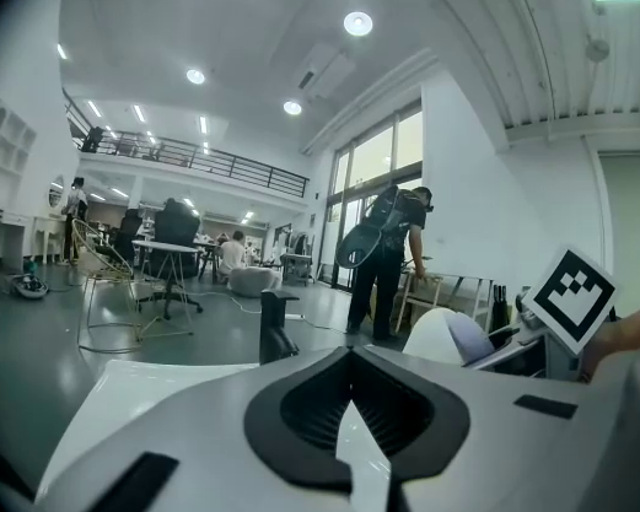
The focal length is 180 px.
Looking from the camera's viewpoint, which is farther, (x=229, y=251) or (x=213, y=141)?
(x=213, y=141)

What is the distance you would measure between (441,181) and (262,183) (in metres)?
5.304

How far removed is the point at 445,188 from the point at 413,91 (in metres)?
2.736

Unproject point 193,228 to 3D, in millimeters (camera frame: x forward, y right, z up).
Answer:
(1947, -1450, 308)

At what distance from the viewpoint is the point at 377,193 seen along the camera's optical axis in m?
3.885

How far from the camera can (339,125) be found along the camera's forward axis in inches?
185.77

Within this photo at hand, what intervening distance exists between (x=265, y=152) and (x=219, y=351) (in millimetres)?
6390

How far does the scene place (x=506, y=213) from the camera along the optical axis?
149.8 centimetres

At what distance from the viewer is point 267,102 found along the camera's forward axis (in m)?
4.596

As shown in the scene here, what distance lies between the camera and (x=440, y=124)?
7.533ft

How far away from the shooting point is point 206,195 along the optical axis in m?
5.308

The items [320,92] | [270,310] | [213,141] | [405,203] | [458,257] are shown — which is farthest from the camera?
[213,141]

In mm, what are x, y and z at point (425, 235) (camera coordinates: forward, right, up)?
(2491, 1568, 322)

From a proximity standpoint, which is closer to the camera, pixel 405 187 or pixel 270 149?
pixel 405 187

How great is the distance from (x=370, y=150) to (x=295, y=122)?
2.771m

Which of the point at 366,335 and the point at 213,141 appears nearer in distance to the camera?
the point at 366,335

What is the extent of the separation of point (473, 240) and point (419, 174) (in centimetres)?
171.5

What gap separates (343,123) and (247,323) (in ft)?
17.839

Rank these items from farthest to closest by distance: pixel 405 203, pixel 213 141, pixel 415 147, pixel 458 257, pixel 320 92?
pixel 213 141
pixel 320 92
pixel 415 147
pixel 458 257
pixel 405 203

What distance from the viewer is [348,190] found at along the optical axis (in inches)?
186.56

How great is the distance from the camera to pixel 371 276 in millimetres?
1802

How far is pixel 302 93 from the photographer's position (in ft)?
13.694

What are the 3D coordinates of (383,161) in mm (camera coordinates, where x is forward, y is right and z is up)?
(3857, 1428, 2207)
